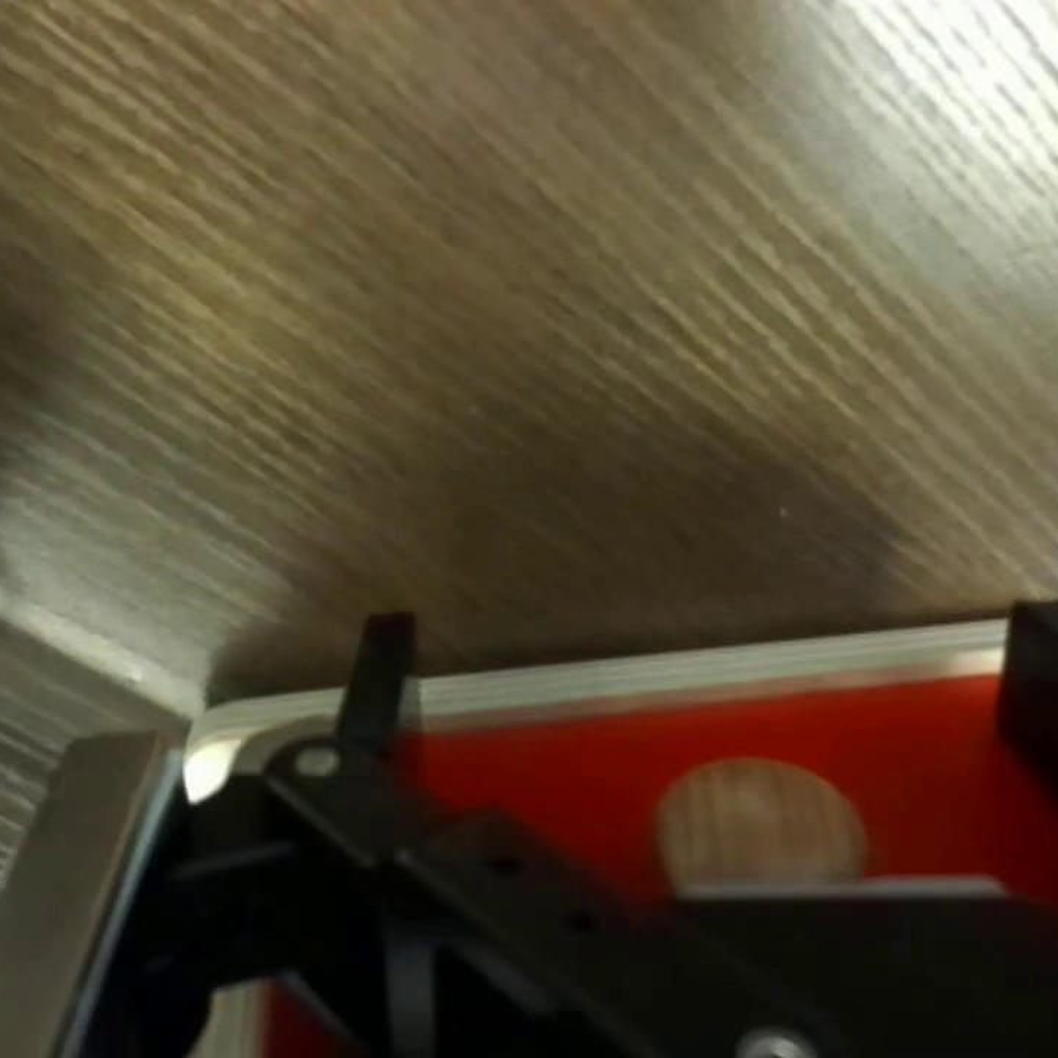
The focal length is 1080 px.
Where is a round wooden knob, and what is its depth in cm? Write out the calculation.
Location: (760, 822)
Edge pixels: (656, 833), (855, 814)
Size in the image = sqrt((855 - 656)^2 + (833 - 814)^2) = 200 px
Real size ≈ 2.7 cm
Distance from the camera = focal length * real size / size in the image = 1080 * 2.7 / 200 = 14.6 cm
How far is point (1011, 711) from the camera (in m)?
0.159
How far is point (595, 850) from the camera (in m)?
0.145
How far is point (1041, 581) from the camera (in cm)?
18.0
